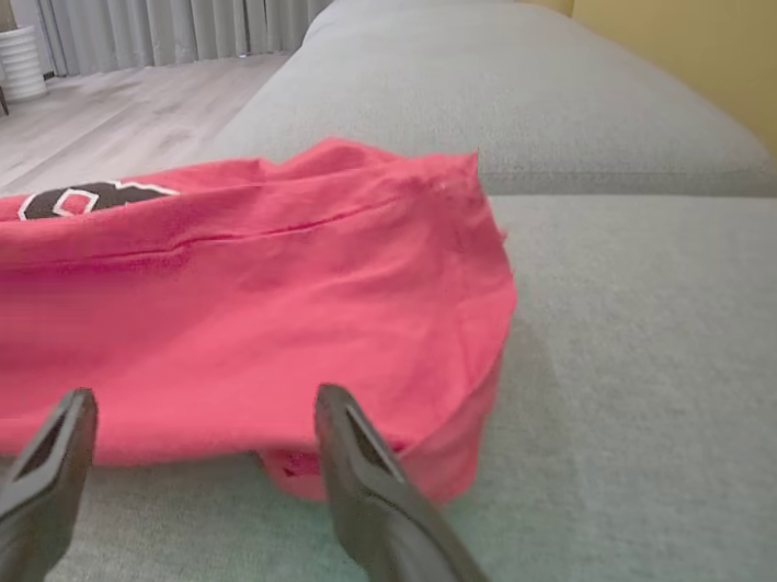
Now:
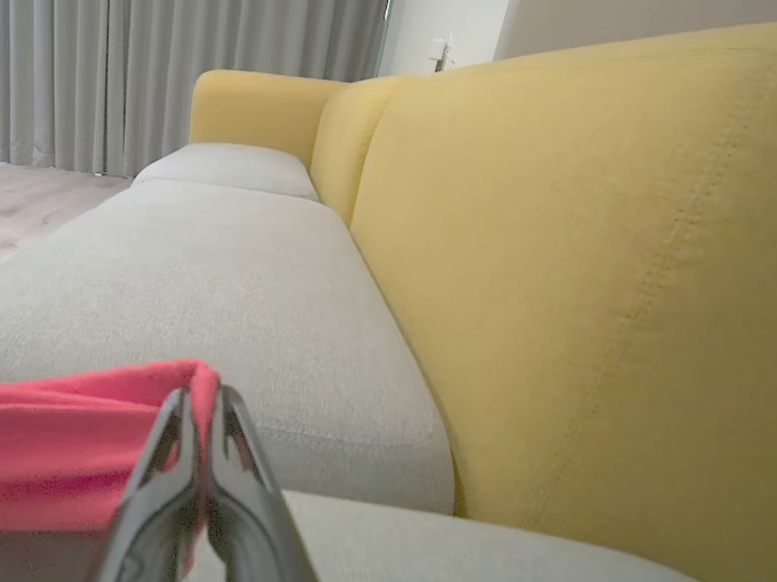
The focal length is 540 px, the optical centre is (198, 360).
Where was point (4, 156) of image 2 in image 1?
[149, 59]
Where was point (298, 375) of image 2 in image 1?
[608, 122]
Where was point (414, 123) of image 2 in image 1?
out of view
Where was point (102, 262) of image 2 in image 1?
[349, 77]
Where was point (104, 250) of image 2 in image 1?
[342, 71]
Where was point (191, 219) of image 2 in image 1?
[408, 35]
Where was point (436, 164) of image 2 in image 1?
out of view
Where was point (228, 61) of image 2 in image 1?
out of view
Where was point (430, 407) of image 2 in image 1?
[758, 137]
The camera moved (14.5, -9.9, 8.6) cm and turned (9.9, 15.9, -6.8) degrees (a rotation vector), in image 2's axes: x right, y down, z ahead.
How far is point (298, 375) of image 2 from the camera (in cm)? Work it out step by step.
Same point in image 1: (608, 122)
Lens distortion: too large to triangulate
Depth by eye ≈ 49.2 cm
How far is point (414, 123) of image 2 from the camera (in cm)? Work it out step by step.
Same point in image 1: out of view, so can't triangulate
Depth by eye ≈ 92.4 cm
